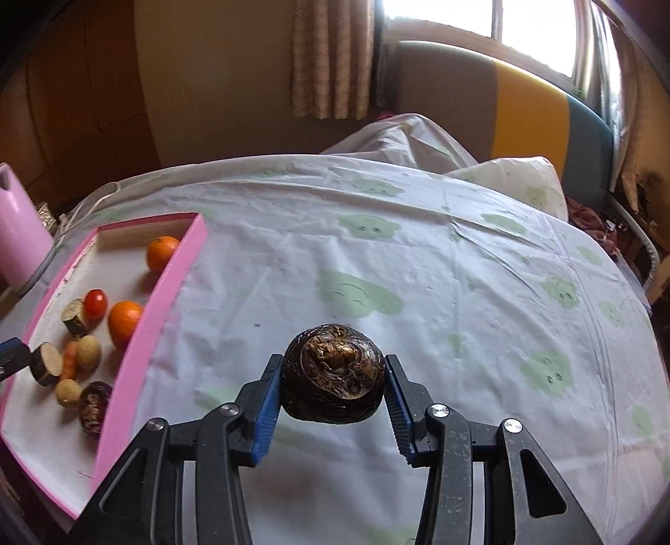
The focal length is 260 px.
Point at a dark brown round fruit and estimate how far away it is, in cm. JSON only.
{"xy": [333, 367], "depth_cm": 10.0}
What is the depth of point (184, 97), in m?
0.955
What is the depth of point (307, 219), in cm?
27.3
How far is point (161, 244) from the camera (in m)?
0.198
